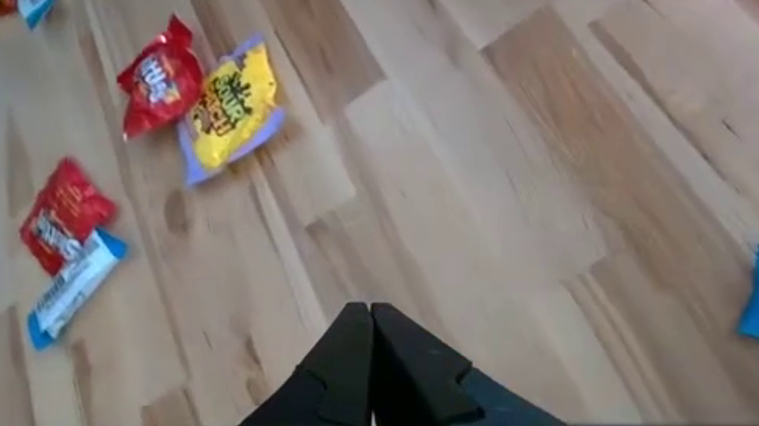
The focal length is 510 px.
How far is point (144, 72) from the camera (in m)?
0.331
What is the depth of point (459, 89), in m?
0.253
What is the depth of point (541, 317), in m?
0.213
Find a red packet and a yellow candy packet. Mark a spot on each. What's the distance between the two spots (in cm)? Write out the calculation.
Red packet: pixel (158, 80), depth ≈ 32.4 cm
Yellow candy packet: pixel (235, 117), depth ≈ 29.9 cm
Offset across the image ≈ 6.2 cm
Depth offset = 32.4 - 29.9 = 2.5 cm
Distance = √(offset across the image² + depth offset²) = √(6.2² + 2.5²) = 6.7 cm
